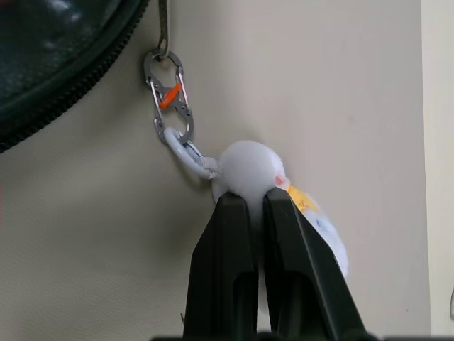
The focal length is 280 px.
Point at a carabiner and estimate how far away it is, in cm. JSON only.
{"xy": [177, 99], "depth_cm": 10.3}
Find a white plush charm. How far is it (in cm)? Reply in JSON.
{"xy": [251, 168], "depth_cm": 9.1}
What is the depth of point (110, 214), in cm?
9.1
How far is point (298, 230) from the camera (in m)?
0.070
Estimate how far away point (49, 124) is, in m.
0.079
